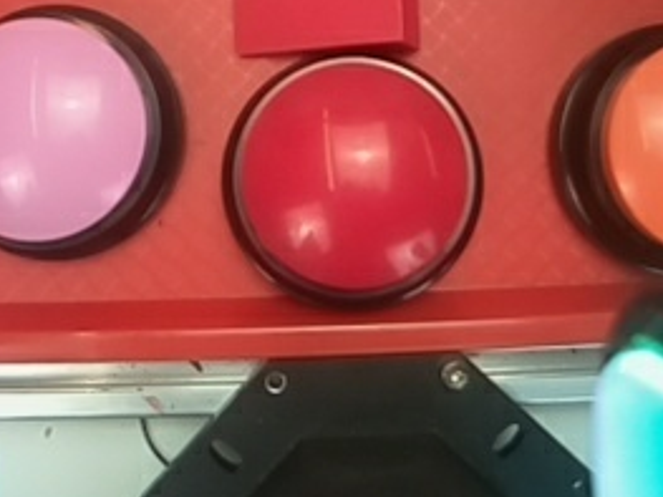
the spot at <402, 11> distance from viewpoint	27.2 centimeters.
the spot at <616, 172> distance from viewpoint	27.1 centimeters.
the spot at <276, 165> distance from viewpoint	26.7 centimeters.
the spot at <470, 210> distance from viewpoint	27.9 centimeters.
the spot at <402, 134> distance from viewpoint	26.5 centimeters.
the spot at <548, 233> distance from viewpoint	30.3 centimeters.
